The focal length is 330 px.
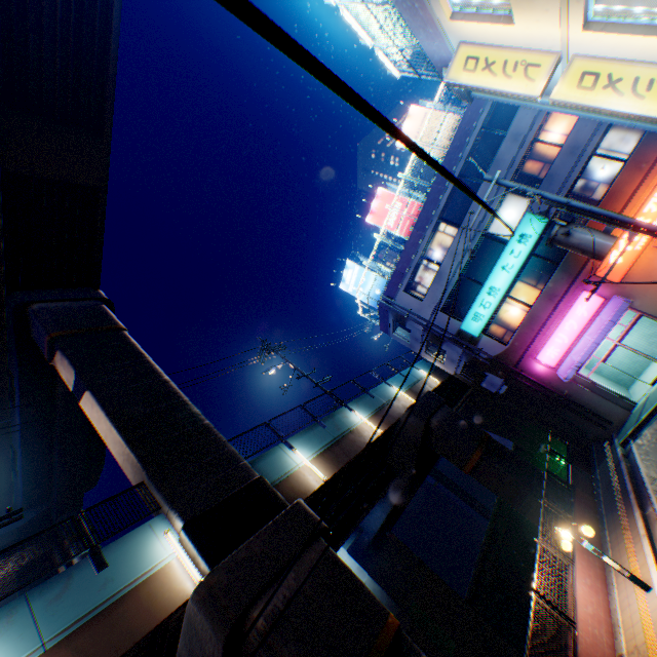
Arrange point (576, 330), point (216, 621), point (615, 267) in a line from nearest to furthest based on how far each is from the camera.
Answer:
point (216, 621)
point (615, 267)
point (576, 330)

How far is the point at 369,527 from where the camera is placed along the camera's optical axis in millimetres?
22094

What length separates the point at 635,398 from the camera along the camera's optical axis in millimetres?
17922

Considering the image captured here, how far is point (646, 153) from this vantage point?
51.9ft

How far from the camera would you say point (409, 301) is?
23719 mm

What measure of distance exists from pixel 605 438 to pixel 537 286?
9223mm

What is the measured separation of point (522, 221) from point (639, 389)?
1140 cm

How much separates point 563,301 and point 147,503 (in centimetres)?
2172

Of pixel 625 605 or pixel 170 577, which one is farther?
pixel 625 605

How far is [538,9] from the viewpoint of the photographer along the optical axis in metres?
6.53

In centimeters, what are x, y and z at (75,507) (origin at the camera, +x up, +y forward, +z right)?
(-1232, 2259, -1740)

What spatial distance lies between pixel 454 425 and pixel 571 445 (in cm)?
682

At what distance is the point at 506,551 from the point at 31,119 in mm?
41141

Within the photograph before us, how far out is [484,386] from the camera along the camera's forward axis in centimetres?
2323

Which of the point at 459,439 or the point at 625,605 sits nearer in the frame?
the point at 625,605

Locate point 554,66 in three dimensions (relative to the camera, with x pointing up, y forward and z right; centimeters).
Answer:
(613, 768, 529)

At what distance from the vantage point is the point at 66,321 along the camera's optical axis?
15.7 m

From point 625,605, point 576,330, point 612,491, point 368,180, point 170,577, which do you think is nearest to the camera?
point 170,577

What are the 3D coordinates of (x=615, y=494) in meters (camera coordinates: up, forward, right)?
(-7.02, 13.91, 12.15)

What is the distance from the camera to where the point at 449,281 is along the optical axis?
71.9 feet

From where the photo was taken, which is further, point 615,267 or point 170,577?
point 615,267

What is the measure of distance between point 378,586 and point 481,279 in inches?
780

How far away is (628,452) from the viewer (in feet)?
51.1
